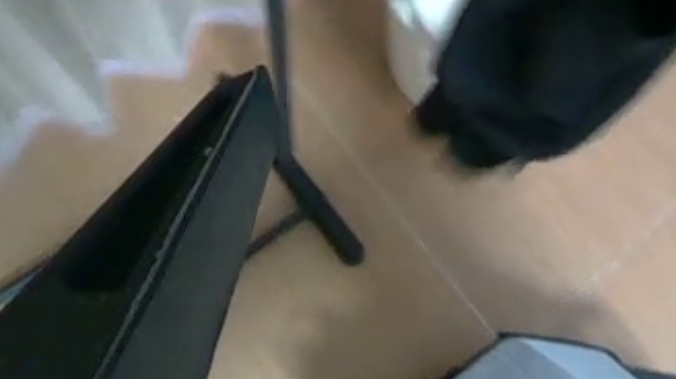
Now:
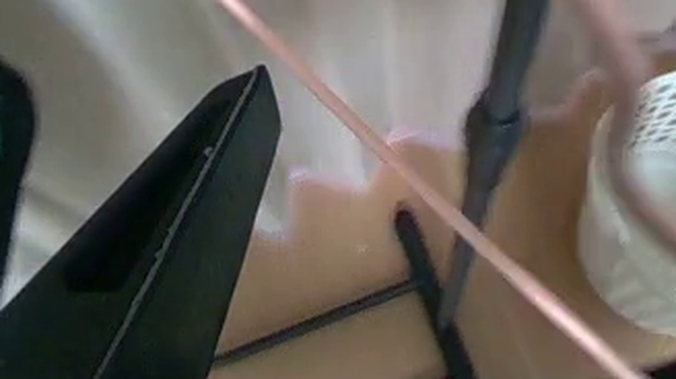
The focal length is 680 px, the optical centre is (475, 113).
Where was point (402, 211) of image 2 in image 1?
[220, 79]
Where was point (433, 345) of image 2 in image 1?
[277, 180]
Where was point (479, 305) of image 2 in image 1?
[314, 144]
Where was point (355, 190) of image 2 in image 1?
[172, 72]
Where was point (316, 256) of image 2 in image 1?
[143, 138]
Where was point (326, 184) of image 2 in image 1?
[142, 72]
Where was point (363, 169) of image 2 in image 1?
[175, 51]
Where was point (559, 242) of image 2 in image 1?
[374, 74]
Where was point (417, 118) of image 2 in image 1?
out of view
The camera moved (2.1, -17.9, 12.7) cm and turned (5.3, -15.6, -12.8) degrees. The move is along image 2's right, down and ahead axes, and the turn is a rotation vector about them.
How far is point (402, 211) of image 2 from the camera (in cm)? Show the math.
Match in image 1: (220, 79)
Lens distortion: small
Without the rotation = (220, 79) rotated by (-5.3, 15.6, 12.8) degrees = (421, 110)
Shift in y = 110 - 211 = -101 px
Pixels from centre = 110 - 113 = -3 px
Depth = (focal length · move down - pixels from centre · move ahead) / shift = (680 · (-17.9) - (-3) · 12.7) / (-101) = (-12172 - (-38.1)) / (-101) = -12133.9 / (-101) = 120.1 cm
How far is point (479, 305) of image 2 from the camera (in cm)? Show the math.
Match in image 1: (314, 144)
Lens distortion: small
Without the rotation = (314, 144) rotated by (-5.3, 15.6, 12.8) degrees = (491, 190)
Shift in y = 190 - 305 = -115 px
Pixels from centre = 190 - 113 = 77 px
Depth = (focal length · move down - pixels from centre · move ahead) / shift = (680 · (-17.9) - 77 · 12.7) / (-115) = (-12172 - 977.9) / (-115) = -13149.9 / (-115) = 114.3 cm
